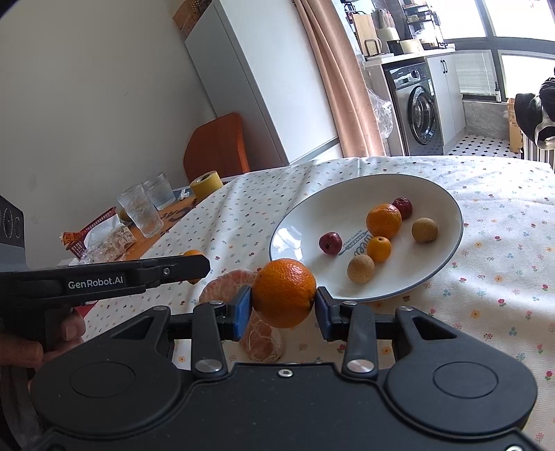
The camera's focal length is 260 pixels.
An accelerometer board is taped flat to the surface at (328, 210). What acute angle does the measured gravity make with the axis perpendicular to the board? 40°
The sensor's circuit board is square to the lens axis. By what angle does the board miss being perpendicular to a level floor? 29°
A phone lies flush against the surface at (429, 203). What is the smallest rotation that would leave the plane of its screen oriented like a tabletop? 42°
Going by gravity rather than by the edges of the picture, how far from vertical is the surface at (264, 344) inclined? 59°
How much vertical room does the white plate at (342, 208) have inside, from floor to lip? 3.3 cm
